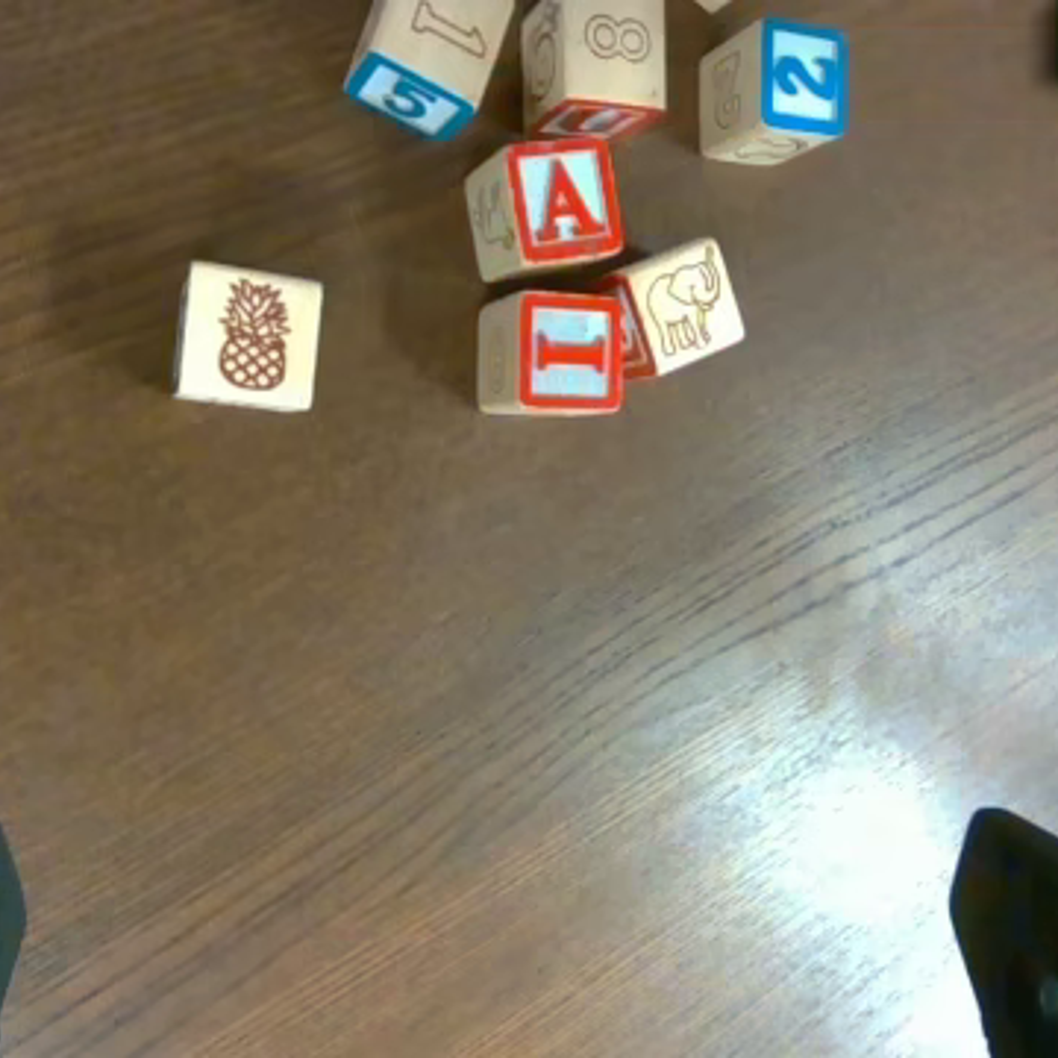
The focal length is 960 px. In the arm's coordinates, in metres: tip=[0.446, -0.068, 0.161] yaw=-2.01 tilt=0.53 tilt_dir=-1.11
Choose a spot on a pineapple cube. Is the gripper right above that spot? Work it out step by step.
Pineapple cube: at (251, 336)
Going straight down, the gripper lands at: (269, 625)
Error right in the picture ≈ -0.008 m
Error up in the picture ≈ 0.073 m
Picture right, in the arm's axes = (cos(yaw), sin(yaw)) = (cos(-2.01), sin(-2.01)) = (-0.425, -0.905)
Picture up, in the arm's axes = (-sin(yaw), cos(yaw)) = (0.905, -0.425)
Move = error right · picture right + error up · picture up = -0.008 · (-0.425, -0.905) + 0.073 · (0.905, -0.425) = (0.069, -0.024) m
Target = tip + move = (0.446, -0.068) + (0.069, -0.024) = (0.515, -0.092) m
Distance to move = √(0.069² + (-0.024)²) = 0.073 m
Lined up (within 0.02 m)? 0.073 ≥ 0.02, so no
